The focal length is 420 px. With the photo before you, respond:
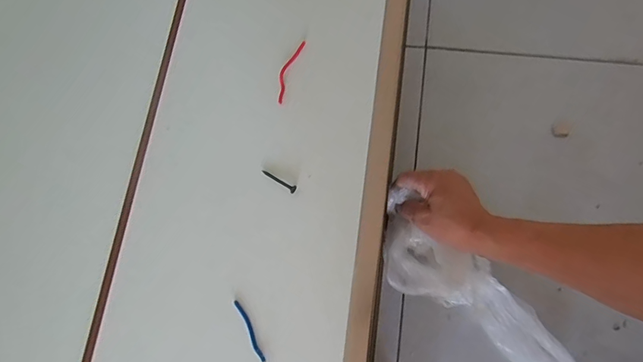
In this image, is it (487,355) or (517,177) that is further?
(517,177)

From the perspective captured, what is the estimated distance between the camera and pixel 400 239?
49.1 centimetres

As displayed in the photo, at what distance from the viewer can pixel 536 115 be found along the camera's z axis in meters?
0.56

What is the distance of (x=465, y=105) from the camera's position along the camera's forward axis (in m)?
0.58

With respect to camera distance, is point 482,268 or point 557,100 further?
point 557,100

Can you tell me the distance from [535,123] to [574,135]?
5.1 centimetres

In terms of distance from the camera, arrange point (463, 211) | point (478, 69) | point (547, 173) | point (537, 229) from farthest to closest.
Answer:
point (478, 69)
point (547, 173)
point (463, 211)
point (537, 229)

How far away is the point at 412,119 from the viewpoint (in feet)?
1.91

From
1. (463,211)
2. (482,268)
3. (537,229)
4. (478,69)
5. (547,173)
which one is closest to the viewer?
(537,229)

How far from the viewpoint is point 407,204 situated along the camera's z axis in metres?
0.48

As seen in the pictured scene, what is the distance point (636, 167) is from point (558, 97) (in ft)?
0.45

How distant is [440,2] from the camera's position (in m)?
0.62

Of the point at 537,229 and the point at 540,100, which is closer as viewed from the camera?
the point at 537,229

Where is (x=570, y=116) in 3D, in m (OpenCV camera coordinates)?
(0.344, -0.089, 0.553)

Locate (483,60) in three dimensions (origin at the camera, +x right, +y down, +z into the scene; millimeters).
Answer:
(238, -173, 599)

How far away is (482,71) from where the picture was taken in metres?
0.59

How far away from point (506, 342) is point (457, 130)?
28.1 centimetres

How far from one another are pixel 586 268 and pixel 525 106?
0.30m

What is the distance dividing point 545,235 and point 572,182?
21.3 centimetres

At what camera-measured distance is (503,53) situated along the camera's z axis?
59.5 cm

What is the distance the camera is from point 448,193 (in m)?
0.43

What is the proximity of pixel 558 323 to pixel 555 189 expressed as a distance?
6.67 inches

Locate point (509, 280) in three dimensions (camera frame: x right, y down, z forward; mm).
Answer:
(241, 126, 508)
